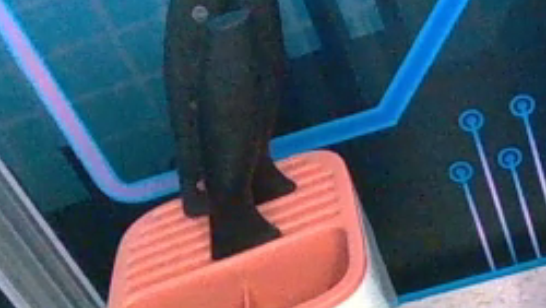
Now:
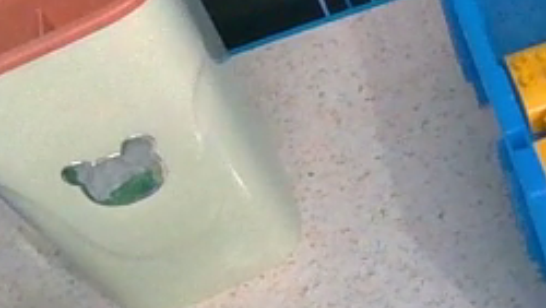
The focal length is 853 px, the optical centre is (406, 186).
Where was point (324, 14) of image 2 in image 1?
[490, 269]
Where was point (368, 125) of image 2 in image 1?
out of view
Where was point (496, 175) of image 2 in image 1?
out of view
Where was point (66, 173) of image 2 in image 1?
out of view
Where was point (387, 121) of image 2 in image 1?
out of view
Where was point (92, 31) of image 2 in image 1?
out of view
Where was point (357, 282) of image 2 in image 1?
out of view
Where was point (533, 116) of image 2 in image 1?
out of view
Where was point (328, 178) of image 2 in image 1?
out of view
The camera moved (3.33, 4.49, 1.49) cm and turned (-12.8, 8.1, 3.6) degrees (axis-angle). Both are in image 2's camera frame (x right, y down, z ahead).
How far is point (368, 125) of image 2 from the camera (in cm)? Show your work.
Match in image 1: out of view, so can't triangulate
Depth: about 56.1 cm
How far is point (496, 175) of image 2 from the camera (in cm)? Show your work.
Match in image 1: out of view, so can't triangulate
Depth: about 50.8 cm
